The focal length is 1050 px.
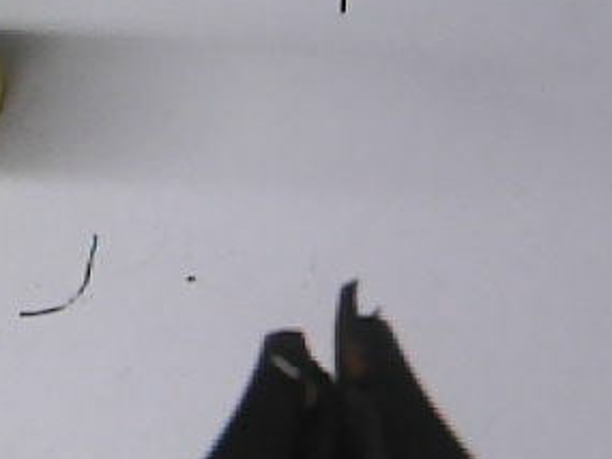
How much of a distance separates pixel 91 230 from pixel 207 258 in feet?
0.14

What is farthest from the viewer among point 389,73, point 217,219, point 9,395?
point 389,73

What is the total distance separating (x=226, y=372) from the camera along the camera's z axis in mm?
352

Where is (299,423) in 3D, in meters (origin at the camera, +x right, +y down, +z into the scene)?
(-0.001, 0.016, 0.092)

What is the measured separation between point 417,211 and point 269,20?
99mm

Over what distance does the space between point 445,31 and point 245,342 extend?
151 mm

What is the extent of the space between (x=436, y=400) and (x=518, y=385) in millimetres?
28

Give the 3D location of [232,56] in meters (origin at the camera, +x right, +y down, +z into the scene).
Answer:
(-0.028, -0.067, 0.405)

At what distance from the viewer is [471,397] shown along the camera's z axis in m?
0.35

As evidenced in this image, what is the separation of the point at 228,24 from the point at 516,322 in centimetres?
15.9

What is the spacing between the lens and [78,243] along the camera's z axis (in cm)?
36.8

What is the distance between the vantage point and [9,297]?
14.12 inches

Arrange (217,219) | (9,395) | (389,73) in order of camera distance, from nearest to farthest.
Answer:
(9,395) → (217,219) → (389,73)

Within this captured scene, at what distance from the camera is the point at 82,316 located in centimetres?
35.7

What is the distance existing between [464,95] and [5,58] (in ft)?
0.58

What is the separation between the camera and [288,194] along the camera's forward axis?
0.38 m

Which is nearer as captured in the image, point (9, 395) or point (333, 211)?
point (9, 395)

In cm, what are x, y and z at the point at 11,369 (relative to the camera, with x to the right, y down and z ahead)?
(-9.4, 4.5, 34.8)

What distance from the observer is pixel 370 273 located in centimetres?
36.9

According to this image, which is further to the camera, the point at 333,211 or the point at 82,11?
the point at 82,11

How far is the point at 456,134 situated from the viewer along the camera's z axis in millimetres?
396

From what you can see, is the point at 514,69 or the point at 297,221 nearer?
the point at 297,221

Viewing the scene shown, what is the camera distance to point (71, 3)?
1.349ft
